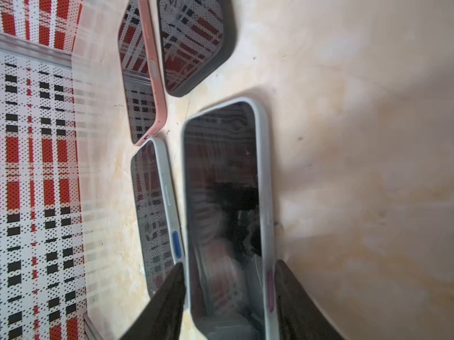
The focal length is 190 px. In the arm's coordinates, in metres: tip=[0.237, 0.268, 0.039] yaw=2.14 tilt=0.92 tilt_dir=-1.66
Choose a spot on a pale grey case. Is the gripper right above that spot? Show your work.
Pale grey case: pixel (264, 164)
Where the gripper would land: (247, 263)
Gap right in the picture ~ 0.011 m
Gap up in the picture ~ 0.051 m
Picture right, in the arm's axes = (cos(yaw), sin(yaw)) = (cos(2.14), sin(2.14)) = (-0.539, 0.842)
Picture up, in the arm's axes = (-sin(yaw), cos(yaw)) = (-0.842, -0.539)
Move = gap right * picture right + gap up * picture up = 0.011 * (-0.539, 0.842) + 0.051 * (-0.842, -0.539) = (-0.049, -0.018) m
New position = tip + move = (0.237, 0.268) + (-0.049, -0.018) = (0.188, 0.250) m
Length of the move = sqrt((-0.049)**2 + (-0.018)**2) = 0.052 m
Lined up (within 0.02 m)? 0.052 >= 0.02, so no
